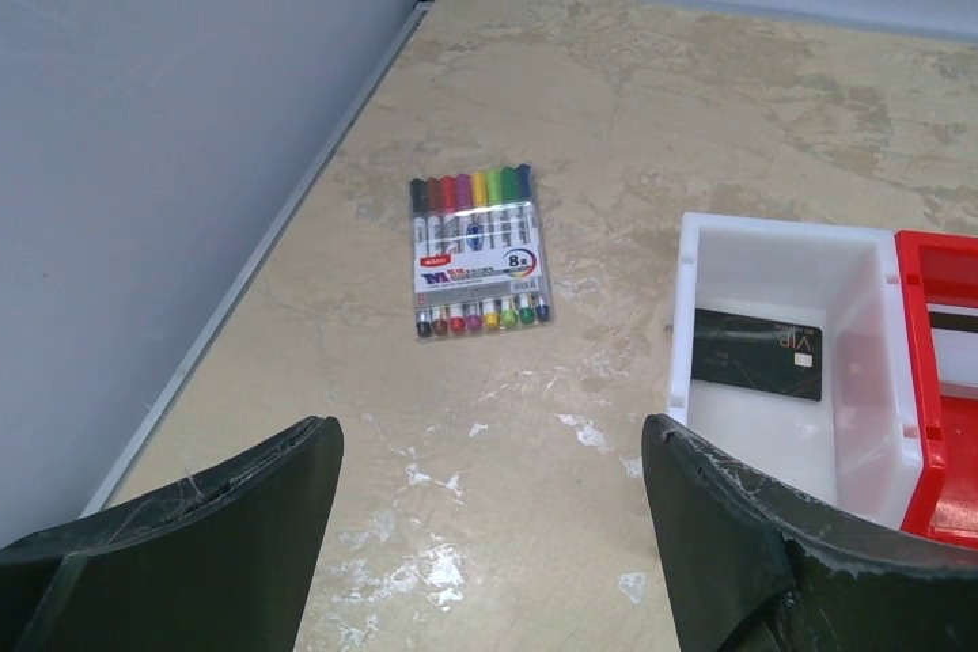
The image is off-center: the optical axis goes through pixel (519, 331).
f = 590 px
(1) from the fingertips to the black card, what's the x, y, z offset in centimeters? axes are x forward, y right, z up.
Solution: (23.6, 16.5, 1.0)
